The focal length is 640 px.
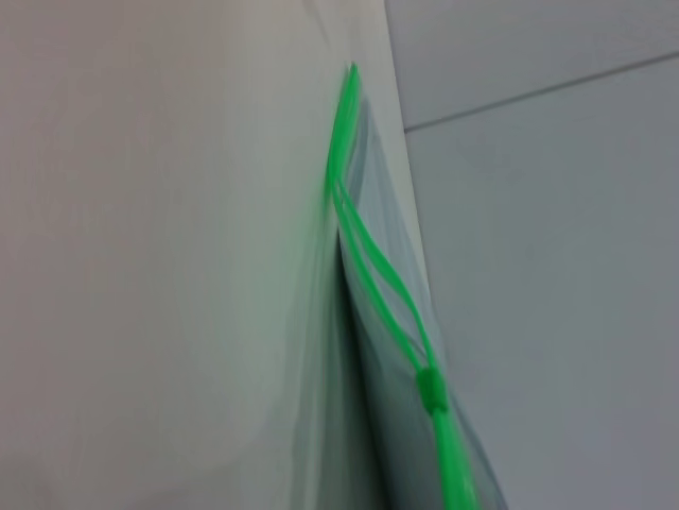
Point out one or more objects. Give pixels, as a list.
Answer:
- slider (431, 388)
- zipper (343, 128)

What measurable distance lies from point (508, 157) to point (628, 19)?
0.145 metres

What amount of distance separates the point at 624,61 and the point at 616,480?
0.357 m

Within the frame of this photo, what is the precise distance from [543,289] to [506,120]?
6.01 inches

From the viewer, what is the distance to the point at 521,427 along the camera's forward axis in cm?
58.1

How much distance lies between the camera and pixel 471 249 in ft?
1.926

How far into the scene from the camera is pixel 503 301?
1.899 ft

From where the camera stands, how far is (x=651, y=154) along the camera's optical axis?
0.541 meters

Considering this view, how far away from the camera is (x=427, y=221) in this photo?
59.9 centimetres

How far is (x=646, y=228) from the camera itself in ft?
1.783

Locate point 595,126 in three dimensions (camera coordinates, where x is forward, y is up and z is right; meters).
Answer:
(0.551, 0.110, 0.212)

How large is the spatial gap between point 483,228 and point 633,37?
0.653ft

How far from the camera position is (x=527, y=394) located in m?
0.576

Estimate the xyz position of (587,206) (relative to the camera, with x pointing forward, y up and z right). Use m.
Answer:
(0.557, 0.043, 0.207)

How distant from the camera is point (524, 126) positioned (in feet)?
1.857
